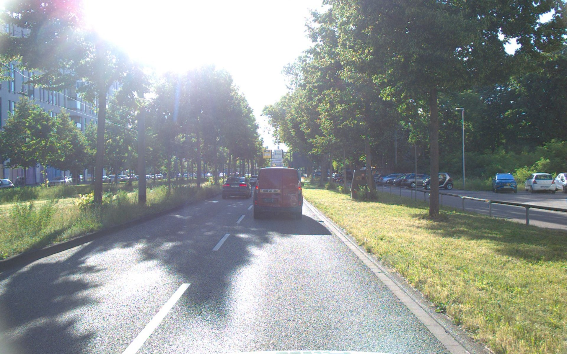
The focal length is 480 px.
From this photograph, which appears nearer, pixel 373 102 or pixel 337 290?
pixel 337 290

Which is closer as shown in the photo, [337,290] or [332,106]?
[337,290]

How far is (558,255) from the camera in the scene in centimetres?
866

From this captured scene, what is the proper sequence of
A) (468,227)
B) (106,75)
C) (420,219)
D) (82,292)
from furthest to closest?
1. (106,75)
2. (420,219)
3. (468,227)
4. (82,292)

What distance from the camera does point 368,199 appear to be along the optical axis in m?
26.2

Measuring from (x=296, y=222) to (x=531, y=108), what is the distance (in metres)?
75.6

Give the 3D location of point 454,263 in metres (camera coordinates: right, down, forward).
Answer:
(2.82, 1.44, 8.07)

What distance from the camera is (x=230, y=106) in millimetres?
32251

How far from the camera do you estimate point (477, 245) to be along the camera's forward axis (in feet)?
32.6

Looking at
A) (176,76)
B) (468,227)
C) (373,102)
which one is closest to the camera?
(468,227)

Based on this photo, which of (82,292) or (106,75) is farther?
(106,75)

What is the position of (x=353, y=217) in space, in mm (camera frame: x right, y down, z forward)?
(2290, 1465, 16789)

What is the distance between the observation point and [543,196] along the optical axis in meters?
32.4

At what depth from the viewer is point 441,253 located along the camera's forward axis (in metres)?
8.97

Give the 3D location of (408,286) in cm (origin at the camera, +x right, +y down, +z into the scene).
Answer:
(169, 151, 667)

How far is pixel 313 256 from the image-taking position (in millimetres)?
9156

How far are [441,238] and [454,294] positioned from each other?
5.88 meters

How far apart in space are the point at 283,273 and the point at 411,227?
23.5 ft

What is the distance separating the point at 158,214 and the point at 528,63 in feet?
42.6

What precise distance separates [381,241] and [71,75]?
1117 centimetres

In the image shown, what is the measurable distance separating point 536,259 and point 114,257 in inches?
304

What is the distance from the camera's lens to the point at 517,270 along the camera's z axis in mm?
7520

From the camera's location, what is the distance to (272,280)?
23.4 feet
